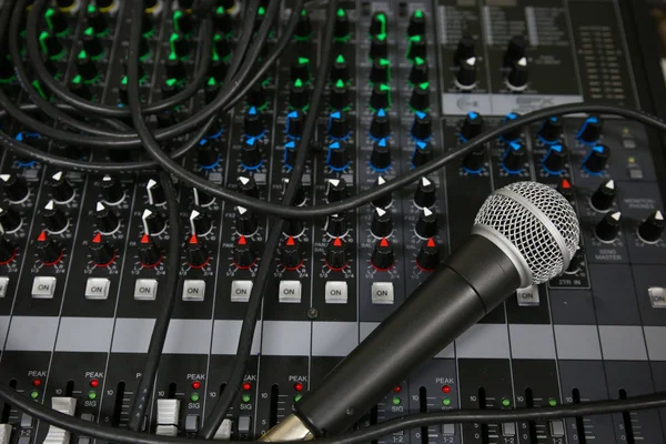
How far does the point at (445, 188) lie from the point of view of this shot? In cm, please. 59 centimeters
How far does the microphone @ (444, 304) lie from the point of view of this shot? In cm, please. 51 centimeters
How far does the point at (23, 239) lie from the point of view of this shot? In cm, please. 57 centimeters
How far does the microphone mesh grille @ (534, 226) lie from the point of view of this shot? In cm, please. 50 centimeters
